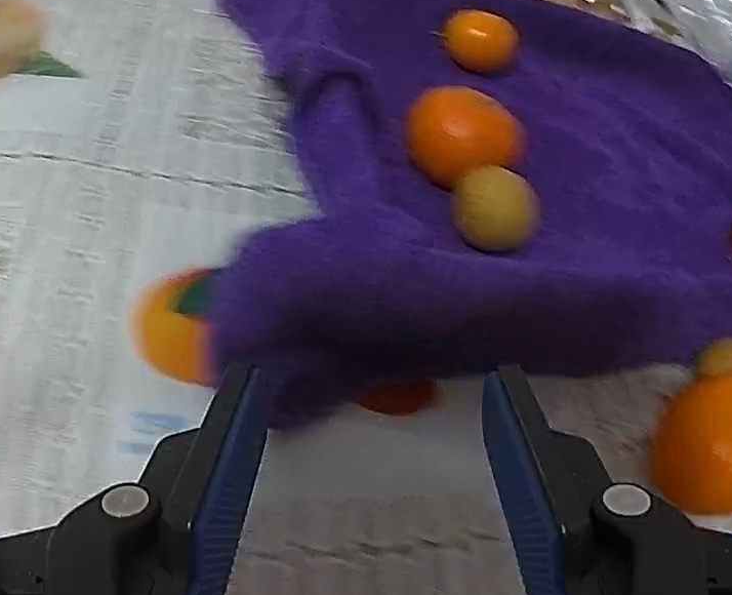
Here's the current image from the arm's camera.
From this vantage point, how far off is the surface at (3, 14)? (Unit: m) 0.211 meters
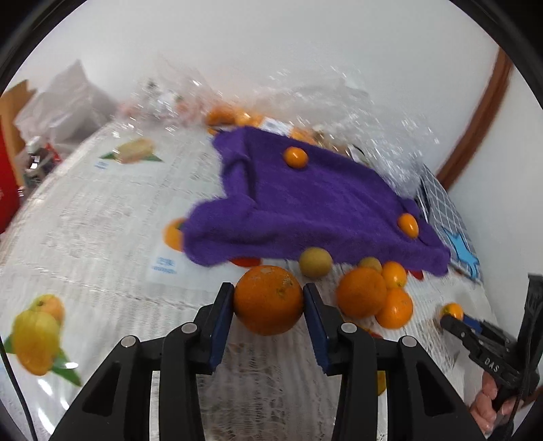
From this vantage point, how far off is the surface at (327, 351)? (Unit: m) 0.070 meters
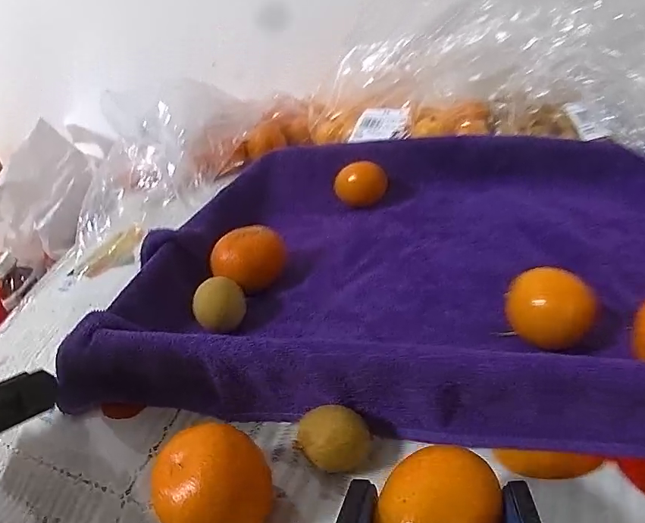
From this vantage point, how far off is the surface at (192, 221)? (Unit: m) 0.294 meters
